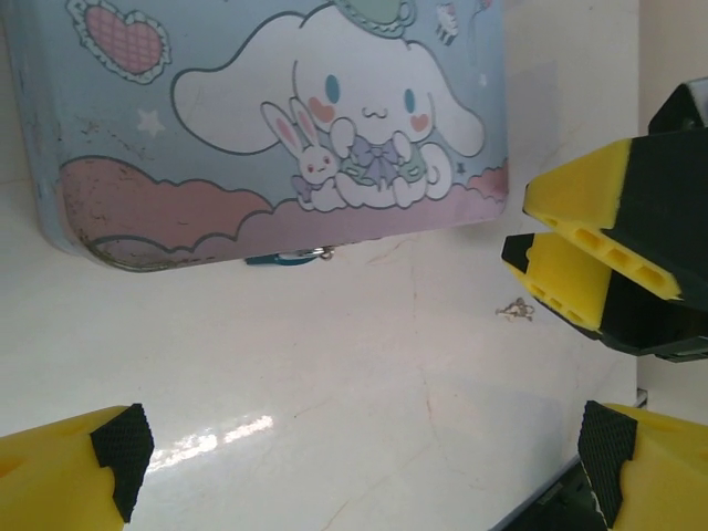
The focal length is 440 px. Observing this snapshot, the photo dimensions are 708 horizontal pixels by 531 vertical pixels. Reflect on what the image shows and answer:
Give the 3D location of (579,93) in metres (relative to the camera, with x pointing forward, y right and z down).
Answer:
(0.429, 0.223, -0.170)

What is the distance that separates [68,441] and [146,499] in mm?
120

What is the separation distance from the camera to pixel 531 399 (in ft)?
1.25

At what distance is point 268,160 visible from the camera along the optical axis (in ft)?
0.39

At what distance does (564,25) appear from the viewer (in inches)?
15.89

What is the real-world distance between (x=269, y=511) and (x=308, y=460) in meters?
0.03

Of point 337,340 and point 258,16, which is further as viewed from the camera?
point 337,340

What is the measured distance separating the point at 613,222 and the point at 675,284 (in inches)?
1.14

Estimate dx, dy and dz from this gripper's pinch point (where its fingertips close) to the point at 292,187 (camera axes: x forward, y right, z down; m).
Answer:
(0.031, -0.019, -0.057)

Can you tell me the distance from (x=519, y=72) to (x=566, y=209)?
0.785ft

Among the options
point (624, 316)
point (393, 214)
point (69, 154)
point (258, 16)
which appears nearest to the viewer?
point (69, 154)

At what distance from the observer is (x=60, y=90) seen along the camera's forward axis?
0.288ft

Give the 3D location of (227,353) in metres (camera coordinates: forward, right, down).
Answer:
(0.190, -0.056, 0.039)

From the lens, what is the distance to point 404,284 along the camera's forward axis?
265 mm

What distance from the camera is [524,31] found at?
35.4 cm

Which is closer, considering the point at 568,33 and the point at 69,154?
the point at 69,154

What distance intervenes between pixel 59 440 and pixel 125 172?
5.6 cm

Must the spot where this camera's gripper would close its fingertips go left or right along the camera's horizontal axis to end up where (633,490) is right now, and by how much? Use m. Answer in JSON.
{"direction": "right", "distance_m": 0.048}

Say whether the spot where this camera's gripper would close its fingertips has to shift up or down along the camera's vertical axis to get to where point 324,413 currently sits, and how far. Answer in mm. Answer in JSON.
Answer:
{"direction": "down", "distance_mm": 43}

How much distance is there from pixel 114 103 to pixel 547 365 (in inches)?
15.86

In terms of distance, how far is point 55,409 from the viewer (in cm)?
14.8

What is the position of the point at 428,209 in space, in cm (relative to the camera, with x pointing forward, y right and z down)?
(16.3, 2.8, -2.1)

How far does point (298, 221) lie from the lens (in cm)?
12.7

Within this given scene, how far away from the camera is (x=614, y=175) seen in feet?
0.49

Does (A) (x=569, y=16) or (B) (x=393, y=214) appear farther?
(A) (x=569, y=16)

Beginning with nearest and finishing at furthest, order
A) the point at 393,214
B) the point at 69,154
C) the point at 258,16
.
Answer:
the point at 69,154
the point at 258,16
the point at 393,214

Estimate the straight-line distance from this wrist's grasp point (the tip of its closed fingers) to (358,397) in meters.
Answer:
0.15
